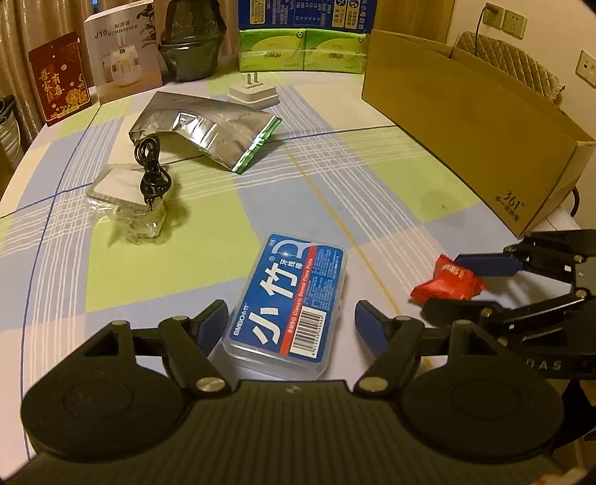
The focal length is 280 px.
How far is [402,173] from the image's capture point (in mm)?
285

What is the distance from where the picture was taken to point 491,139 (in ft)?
0.74

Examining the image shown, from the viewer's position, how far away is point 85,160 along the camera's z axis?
27.8cm

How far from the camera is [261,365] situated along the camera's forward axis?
137mm

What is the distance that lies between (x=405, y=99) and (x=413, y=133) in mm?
49

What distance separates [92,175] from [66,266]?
0.13 m

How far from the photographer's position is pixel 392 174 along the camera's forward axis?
11.06 inches

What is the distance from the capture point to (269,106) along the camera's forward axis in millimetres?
368

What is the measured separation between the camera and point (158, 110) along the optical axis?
0.27 m

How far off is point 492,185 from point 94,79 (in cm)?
63.1

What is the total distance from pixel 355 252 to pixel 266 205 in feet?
0.28

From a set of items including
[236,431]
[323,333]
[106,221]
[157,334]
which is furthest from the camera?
[106,221]

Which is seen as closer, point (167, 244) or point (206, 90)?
point (167, 244)

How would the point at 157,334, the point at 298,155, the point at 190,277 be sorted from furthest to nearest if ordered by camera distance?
the point at 298,155, the point at 190,277, the point at 157,334

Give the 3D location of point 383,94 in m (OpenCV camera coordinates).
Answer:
(0.136, -0.214, 0.361)

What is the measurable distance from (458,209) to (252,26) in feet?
1.52

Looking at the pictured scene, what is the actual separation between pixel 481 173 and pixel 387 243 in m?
0.16

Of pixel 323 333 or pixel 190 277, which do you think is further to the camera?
pixel 190 277

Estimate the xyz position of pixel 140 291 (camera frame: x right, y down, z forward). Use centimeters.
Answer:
(-10.9, 3.9, 17.6)

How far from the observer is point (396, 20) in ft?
2.06

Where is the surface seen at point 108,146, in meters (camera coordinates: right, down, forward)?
(-0.245, -0.122, 0.298)

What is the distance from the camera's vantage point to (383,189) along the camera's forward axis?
26.3 cm

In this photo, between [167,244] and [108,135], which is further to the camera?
[108,135]
